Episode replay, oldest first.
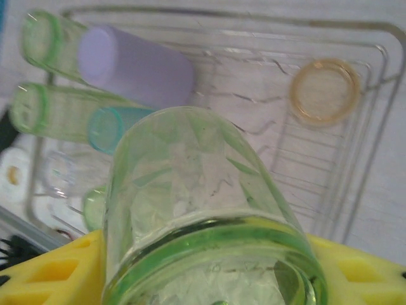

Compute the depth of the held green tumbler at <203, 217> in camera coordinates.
5.7 centimeters.

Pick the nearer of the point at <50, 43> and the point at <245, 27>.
The point at <50, 43>.

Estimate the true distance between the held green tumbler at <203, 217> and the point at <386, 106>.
31.2 centimeters.

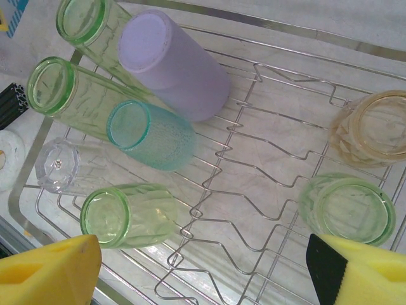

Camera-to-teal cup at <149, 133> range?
24.9 centimeters.

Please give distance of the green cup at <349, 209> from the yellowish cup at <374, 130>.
6.7 centimeters.

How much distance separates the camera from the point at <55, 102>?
24.1 centimeters.

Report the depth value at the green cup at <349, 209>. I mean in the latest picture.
19.7 centimeters.

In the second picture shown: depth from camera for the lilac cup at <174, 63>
22.4 centimeters.

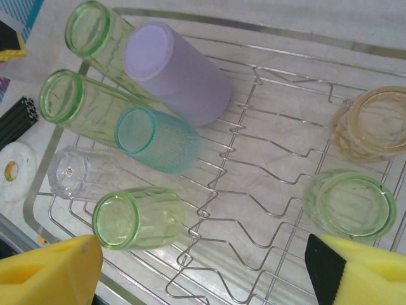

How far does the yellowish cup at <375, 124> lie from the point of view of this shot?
21.5 centimeters.

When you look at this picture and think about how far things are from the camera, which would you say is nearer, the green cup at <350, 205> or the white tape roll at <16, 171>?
The green cup.

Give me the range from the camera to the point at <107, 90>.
28.9 centimeters.

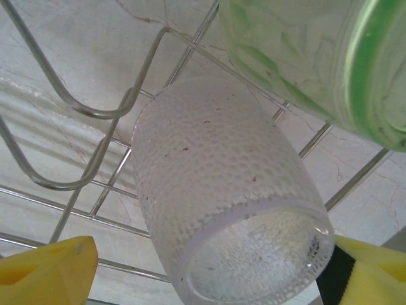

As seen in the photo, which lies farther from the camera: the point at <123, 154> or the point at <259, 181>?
The point at <123, 154>.

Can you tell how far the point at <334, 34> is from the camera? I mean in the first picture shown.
29.9 centimeters.

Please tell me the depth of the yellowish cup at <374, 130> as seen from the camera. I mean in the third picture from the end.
19.7 centimeters.

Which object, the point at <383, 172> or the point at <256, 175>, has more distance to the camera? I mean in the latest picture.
The point at <383, 172>.

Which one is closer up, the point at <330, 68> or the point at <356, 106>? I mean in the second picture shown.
The point at <356, 106>.

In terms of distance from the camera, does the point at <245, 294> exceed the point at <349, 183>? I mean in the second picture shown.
Yep.

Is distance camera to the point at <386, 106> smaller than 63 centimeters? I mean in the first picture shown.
Yep.

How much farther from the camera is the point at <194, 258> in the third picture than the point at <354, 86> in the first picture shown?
14.7 centimeters.

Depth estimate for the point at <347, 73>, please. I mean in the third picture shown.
31.3 centimeters.

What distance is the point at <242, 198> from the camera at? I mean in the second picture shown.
32.7 centimeters.

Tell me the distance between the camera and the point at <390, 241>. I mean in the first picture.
27.7 centimeters.

